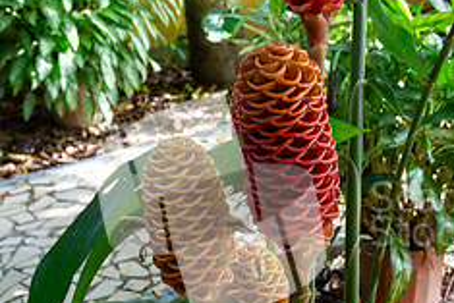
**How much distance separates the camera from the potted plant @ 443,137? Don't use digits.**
One hundred fifty centimetres

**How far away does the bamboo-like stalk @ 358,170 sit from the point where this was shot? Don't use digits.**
Eighty-seven centimetres

